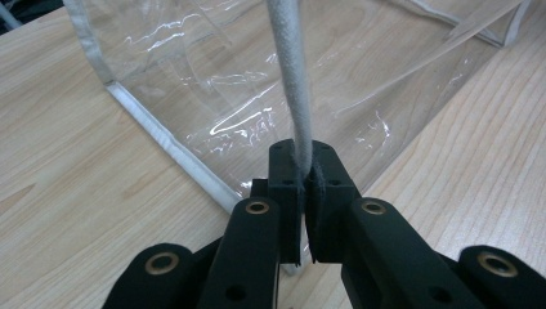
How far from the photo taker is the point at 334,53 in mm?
229

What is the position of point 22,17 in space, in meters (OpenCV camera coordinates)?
(-1.217, -0.668, 1.356)

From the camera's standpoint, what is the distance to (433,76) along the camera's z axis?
0.208 m

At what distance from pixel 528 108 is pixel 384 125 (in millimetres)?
99

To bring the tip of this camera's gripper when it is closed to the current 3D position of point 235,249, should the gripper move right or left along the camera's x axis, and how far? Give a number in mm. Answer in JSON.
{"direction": "left", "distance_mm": 19}

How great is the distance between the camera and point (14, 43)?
26.4 centimetres

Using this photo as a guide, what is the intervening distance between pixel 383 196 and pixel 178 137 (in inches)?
5.38

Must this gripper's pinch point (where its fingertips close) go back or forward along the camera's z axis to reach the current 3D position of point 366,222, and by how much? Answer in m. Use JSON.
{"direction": "back", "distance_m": 0.044}

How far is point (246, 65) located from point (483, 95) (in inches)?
6.93

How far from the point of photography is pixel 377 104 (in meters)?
0.197

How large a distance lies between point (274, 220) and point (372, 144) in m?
0.128

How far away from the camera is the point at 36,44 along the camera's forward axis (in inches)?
10.28

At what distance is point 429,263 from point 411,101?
169 millimetres

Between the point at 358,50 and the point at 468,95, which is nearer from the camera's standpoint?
the point at 468,95

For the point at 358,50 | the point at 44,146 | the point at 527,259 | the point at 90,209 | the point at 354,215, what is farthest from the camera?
the point at 358,50

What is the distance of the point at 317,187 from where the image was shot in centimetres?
8.3

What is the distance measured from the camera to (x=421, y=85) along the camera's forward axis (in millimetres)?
204

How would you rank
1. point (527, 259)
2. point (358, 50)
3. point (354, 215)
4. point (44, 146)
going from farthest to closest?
point (358, 50), point (44, 146), point (527, 259), point (354, 215)

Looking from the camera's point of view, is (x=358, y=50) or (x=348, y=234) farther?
(x=358, y=50)

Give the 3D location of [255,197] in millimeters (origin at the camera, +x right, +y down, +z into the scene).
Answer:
(-5, 13, 80)

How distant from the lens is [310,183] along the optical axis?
0.294ft

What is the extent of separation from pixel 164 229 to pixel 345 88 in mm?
156

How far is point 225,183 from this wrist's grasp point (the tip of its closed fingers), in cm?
7.0

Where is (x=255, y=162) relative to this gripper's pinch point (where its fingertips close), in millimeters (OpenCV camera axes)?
(-21, -1, 64)

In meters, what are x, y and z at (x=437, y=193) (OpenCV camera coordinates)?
(0.095, 0.023, 0.159)

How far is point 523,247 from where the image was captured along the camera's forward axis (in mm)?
141

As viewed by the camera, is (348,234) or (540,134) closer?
(348,234)
